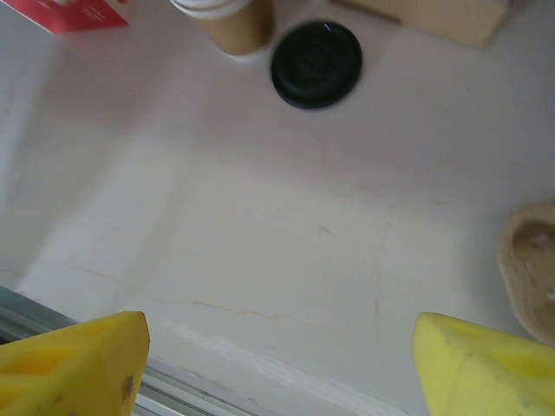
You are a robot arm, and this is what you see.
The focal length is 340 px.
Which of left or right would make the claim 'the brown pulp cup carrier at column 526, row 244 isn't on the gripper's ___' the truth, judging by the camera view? left
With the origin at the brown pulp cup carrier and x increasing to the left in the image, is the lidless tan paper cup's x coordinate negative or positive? positive
